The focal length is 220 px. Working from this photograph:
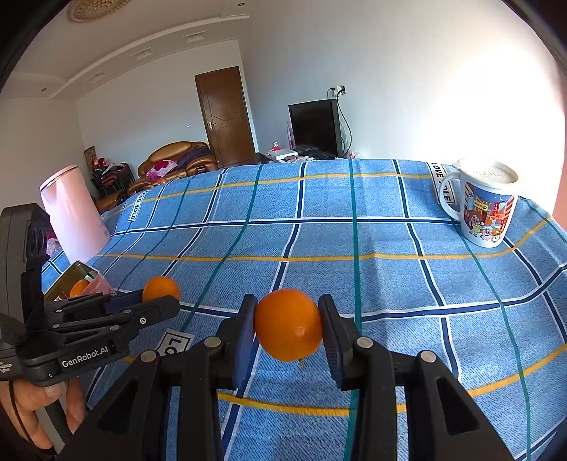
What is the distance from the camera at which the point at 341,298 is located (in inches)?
7.33

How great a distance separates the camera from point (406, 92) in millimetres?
827

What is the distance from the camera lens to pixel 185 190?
39.3cm

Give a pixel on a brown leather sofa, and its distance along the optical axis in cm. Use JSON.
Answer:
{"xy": [171, 151], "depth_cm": 315.8}

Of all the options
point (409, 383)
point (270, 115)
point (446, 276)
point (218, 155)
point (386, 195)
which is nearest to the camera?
point (409, 383)

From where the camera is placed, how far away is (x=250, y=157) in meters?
4.301

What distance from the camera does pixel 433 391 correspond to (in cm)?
4.6

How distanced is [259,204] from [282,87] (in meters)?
2.586

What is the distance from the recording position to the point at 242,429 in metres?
0.104

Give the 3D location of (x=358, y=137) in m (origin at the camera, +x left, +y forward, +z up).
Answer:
(-0.525, 1.390, 0.775)

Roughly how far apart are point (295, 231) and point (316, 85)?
189.6 cm

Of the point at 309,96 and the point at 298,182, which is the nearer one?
the point at 298,182

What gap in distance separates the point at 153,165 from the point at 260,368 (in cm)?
394.9

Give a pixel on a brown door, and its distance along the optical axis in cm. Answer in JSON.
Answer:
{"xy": [225, 117], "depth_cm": 367.2}

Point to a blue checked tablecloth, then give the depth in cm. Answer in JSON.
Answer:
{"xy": [354, 241], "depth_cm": 24.9}

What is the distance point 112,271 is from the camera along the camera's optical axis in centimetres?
28.1

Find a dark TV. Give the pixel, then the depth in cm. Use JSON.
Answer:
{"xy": [314, 128], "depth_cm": 158.6}

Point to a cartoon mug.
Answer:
(484, 206)

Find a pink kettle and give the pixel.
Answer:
[73, 213]

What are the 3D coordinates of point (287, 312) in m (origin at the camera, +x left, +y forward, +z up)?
(-0.001, 0.101, -0.032)

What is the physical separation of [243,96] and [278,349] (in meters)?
4.676

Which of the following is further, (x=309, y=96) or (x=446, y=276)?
(x=309, y=96)

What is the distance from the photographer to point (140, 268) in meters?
0.276
